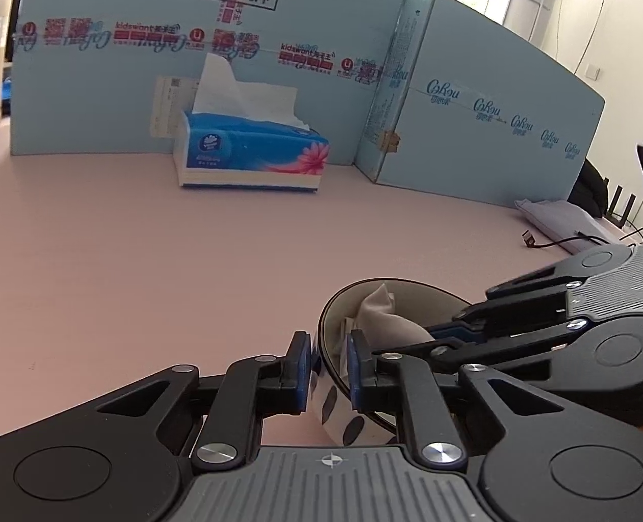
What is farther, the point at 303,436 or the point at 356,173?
the point at 356,173

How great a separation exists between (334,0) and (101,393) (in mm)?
468

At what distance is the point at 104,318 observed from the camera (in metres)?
0.19

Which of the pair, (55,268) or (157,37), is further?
(157,37)

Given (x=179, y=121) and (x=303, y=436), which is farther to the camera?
(x=179, y=121)

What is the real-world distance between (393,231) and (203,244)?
20.1cm

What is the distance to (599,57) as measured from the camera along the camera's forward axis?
156.8 centimetres

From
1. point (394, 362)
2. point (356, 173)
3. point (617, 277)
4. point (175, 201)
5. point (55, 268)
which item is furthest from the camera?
point (356, 173)

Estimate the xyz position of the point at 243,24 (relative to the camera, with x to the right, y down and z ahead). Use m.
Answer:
(-0.091, -0.269, 0.368)

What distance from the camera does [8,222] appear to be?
0.755ft

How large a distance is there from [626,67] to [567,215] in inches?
74.02

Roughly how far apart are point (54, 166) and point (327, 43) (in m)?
0.35

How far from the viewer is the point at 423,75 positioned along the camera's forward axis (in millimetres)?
431

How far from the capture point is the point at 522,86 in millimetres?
482

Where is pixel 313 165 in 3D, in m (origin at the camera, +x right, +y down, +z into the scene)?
(-0.009, -0.102, 0.397)

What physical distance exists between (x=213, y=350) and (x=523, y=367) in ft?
0.51

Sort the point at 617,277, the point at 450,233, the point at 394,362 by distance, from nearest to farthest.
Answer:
the point at 394,362 < the point at 617,277 < the point at 450,233

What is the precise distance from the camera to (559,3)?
156.3 centimetres

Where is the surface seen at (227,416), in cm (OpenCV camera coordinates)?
(-2.0, 3.3, 7.3)

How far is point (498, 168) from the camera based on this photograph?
1.833 ft

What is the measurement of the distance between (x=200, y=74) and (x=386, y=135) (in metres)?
0.25

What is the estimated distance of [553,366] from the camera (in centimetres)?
10.8

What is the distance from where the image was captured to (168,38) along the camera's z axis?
34.0cm
